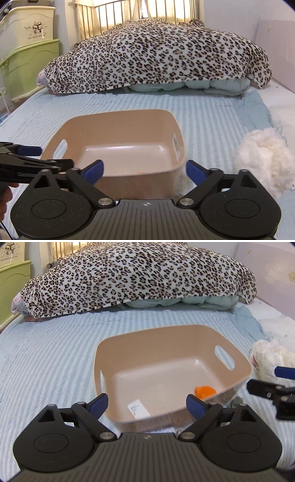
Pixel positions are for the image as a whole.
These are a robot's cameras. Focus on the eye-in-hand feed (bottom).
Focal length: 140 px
The beige plastic basket at (166, 338) lies at roughly 34.1 cm from the camera.
The leopard-print blanket at (138, 277) lies at roughly 53.2 cm from the camera.
The small white box at (138, 408) lies at roughly 29.1 cm from the camera.
The point at (243, 268) lies at roughly 49.9 cm from the camera.
The point at (83, 342) lies at roughly 44.8 cm from the camera.
The point at (216, 354) lies at roughly 34.0 cm from the camera.
The distance of the small white box at (138, 408) from the point at (197, 319) is about 49.3 cm.
In the real scene, the beige plastic basket at (166, 338) and the point at (86, 271) are separated by 54.7 cm, point to point.
